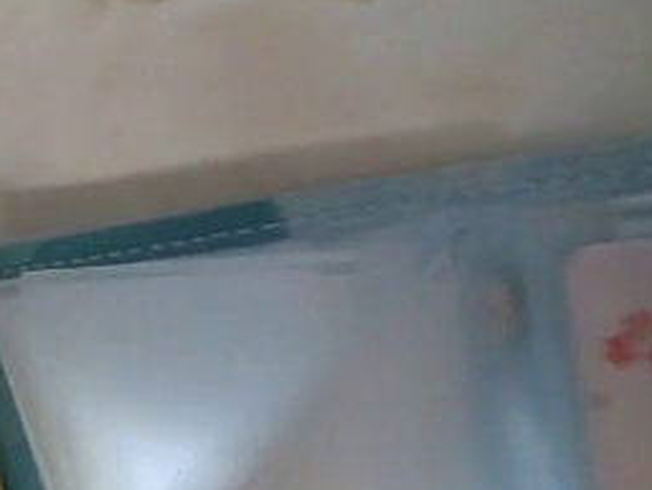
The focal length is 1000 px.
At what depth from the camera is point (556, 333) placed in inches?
4.01

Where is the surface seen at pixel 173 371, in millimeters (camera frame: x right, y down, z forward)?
(-20, 16, 126)

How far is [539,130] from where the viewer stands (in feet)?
0.335

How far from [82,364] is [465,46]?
0.066 meters

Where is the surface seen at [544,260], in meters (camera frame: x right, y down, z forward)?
(0.022, 0.002, 0.102)

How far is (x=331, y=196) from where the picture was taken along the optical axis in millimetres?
114

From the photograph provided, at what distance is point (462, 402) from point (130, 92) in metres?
0.054

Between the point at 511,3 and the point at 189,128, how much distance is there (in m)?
0.041

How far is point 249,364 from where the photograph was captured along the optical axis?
0.395 feet

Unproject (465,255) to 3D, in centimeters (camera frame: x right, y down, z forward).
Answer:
(1.4, 0.1, 10.6)

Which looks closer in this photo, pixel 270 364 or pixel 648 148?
pixel 648 148

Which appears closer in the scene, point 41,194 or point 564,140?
point 564,140

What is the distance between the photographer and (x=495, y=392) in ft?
0.353

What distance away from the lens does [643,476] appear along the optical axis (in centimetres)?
10.0

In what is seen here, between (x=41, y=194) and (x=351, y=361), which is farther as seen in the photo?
(x=41, y=194)

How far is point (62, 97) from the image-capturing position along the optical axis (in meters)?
0.128

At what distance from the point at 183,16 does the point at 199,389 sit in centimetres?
4.5

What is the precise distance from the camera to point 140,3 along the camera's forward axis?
119 mm

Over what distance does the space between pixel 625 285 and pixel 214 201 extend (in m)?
0.050

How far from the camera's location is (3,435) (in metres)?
0.146
